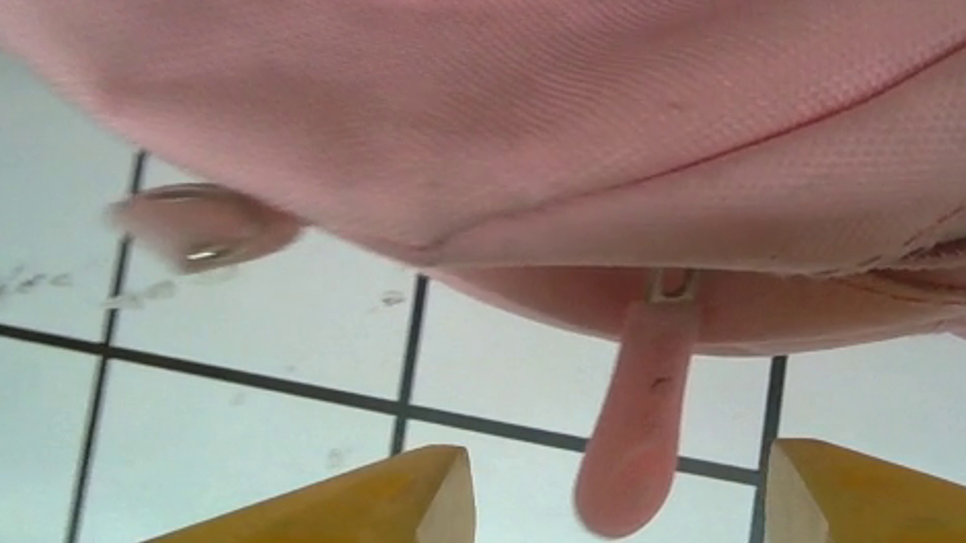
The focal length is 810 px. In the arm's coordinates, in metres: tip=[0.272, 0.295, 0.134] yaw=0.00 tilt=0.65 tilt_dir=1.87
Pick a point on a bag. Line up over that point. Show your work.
Bag: at (699, 17)
Going straight down, the gripper lands at: (718, 388)
Error right in the picture ≈ 0.014 m (measured in the arm's xy plane; from this camera angle, the point appears left of the landing spot)
Error up in the picture ≈ 0.044 m
Picture right, in the arm's axes = (cos(yaw), sin(yaw)) = (cos(0.00), sin(0.00)) = (1.000, 0.000)
Picture up, in the arm's axes = (-sin(yaw), cos(yaw)) = (0.000, 1.000)
Move = error right × picture right + error up × picture up = 0.014 × (1.000, 0.000) + 0.044 × (0.000, 1.000) = (0.014, 0.044) m
New position = tip + move = (0.272, 0.295) + (0.014, 0.044) = (0.286, 0.339) m
Length of the move = √(0.014² + 0.044²) = 0.046 m
Already lined up (within 0.02 m)? 0.046 ≥ 0.02, so no
